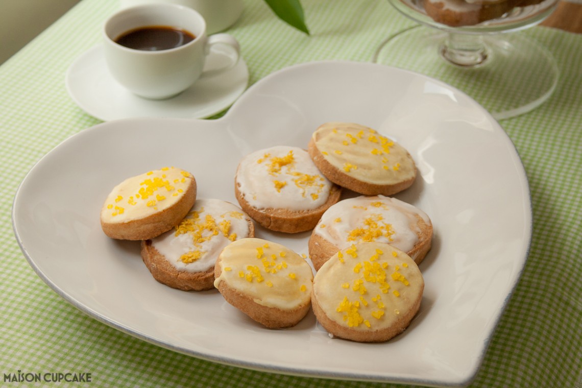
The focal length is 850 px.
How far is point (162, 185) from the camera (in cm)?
46.8
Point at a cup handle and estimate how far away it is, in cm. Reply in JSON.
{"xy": [224, 50], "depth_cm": 61.2}
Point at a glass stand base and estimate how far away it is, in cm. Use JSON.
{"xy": [485, 80], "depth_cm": 59.9}
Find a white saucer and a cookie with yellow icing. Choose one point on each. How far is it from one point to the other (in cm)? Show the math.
White saucer: at (128, 104), depth ≈ 56.5 cm
Cookie with yellow icing: at (371, 226), depth ≈ 45.9 cm
Offset across the image ≈ 16.9 cm
Depth offset = 56.5 − 45.9 = 10.6 cm
Distance = √(offset across the image² + depth offset²) = √(16.9² + 10.6²) = 19.9 cm
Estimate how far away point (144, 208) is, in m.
0.456
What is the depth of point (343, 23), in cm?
65.4
